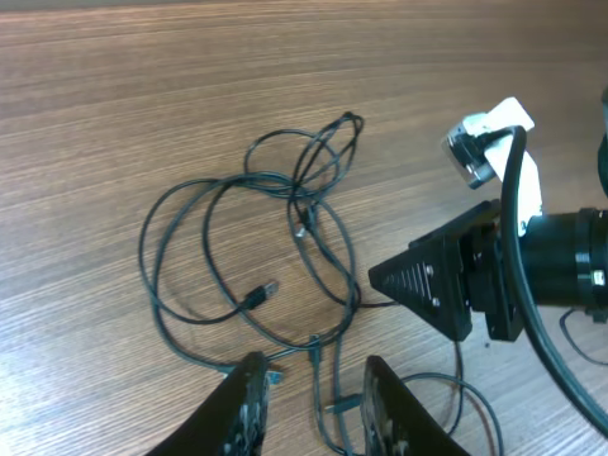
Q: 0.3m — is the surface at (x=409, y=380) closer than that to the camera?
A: No.
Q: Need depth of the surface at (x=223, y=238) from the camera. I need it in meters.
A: 0.354
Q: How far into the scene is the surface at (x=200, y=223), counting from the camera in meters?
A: 0.352
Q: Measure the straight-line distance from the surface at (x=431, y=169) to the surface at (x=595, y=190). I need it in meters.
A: 0.240
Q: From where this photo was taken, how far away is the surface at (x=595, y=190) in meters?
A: 0.499
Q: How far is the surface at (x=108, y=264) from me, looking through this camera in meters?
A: 0.324
